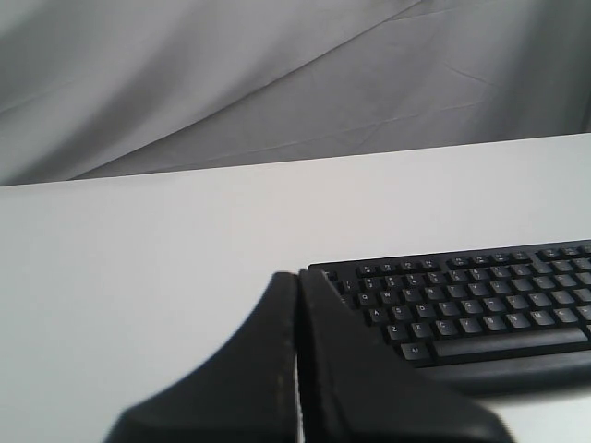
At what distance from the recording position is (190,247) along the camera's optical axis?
1.592ft

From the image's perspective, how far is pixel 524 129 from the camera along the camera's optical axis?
108.1 centimetres

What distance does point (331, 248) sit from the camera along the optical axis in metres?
0.471

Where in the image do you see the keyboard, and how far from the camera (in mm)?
[470, 313], 347 mm

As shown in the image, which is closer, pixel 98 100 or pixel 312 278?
pixel 312 278

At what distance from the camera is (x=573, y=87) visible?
1.023 meters

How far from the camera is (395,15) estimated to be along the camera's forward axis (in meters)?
0.928

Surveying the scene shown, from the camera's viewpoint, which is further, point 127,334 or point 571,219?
point 571,219

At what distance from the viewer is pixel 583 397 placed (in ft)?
1.016

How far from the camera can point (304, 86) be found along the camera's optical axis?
96.7 centimetres

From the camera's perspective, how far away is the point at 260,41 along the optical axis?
0.894m

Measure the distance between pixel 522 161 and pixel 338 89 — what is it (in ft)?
1.537

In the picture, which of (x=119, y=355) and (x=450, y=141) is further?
(x=450, y=141)

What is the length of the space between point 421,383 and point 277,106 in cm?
94.4

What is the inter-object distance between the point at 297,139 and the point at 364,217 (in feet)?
1.777

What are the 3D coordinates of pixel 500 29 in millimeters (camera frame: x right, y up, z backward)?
(433, 361, -963)

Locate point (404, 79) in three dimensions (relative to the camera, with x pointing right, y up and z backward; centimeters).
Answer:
(24.4, 26.7, -100.4)

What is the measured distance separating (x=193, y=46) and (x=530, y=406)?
31.30 inches
